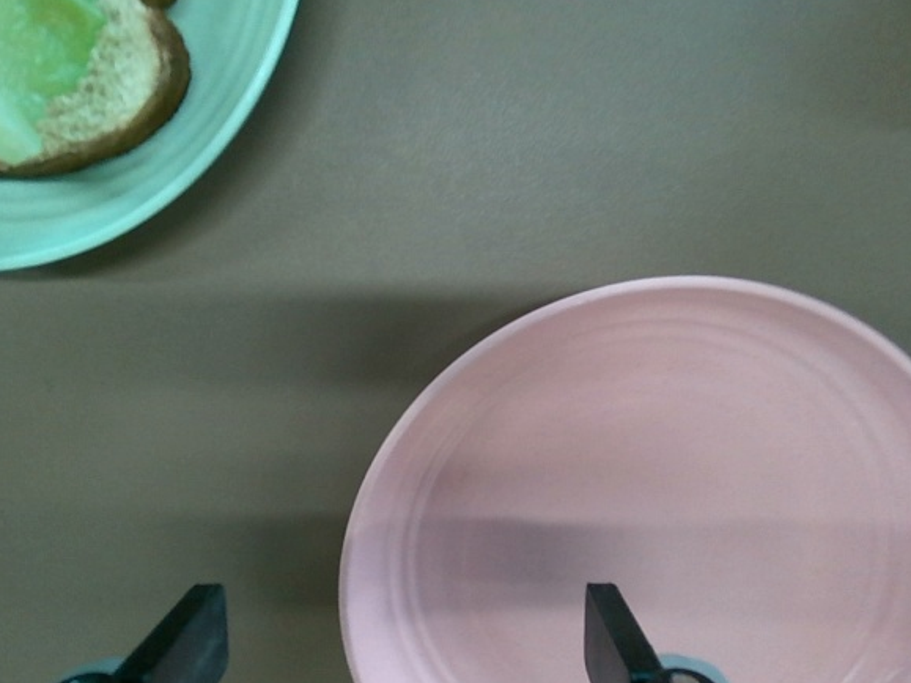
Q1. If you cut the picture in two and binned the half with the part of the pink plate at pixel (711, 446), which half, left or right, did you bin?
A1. Right.

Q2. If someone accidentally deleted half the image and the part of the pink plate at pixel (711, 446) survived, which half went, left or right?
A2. Left.

